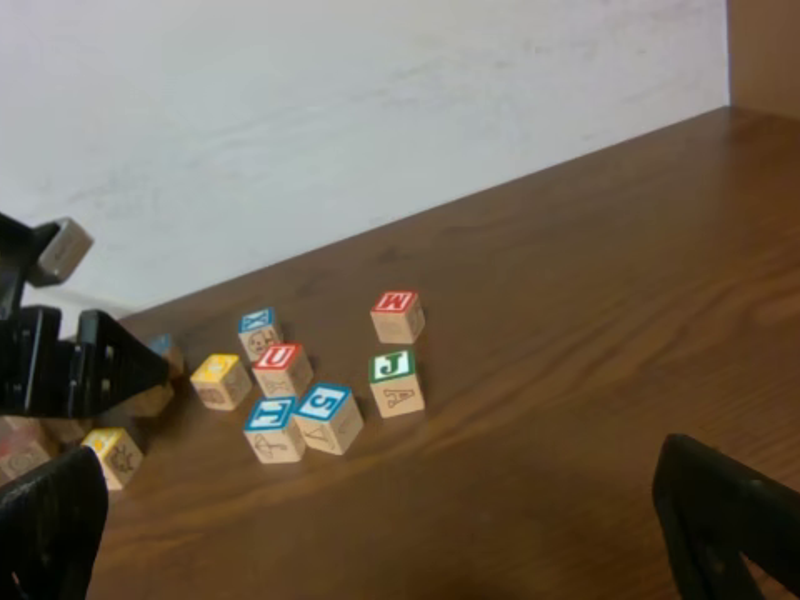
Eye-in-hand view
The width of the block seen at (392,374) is 0.03m.
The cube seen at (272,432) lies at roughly 0.33m from the camera.
